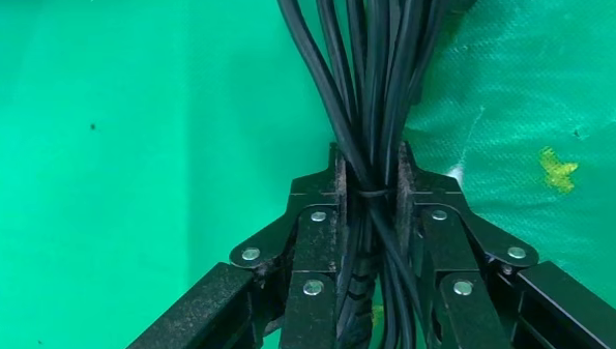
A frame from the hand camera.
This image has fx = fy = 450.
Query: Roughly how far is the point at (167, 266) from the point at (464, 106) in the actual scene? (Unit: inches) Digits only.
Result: 6
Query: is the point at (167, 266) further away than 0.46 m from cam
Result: no
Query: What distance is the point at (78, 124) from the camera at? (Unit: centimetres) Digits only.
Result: 22
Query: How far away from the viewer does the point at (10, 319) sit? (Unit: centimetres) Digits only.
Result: 27
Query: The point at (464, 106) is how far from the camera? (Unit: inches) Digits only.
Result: 6
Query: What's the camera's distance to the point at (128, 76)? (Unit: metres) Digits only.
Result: 0.20
